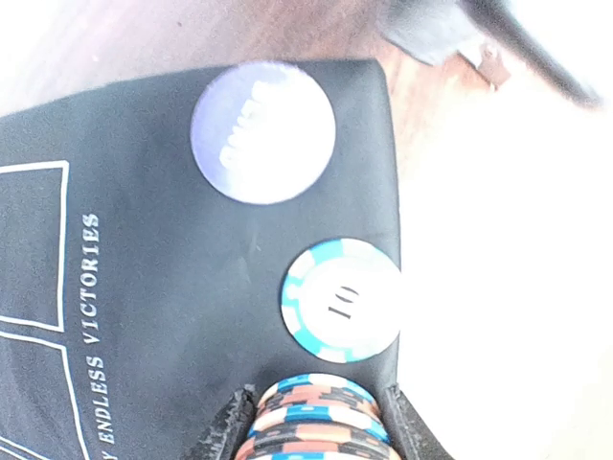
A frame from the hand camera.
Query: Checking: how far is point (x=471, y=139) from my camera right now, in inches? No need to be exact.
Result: about 5 inches
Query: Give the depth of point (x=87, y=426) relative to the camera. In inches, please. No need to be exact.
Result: about 4 inches
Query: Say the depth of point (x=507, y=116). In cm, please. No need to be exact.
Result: about 12 centimeters
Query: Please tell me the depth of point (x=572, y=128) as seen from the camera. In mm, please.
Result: about 116 millimeters
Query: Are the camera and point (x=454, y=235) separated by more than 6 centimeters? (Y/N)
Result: Y
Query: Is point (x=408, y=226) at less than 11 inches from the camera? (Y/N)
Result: Y
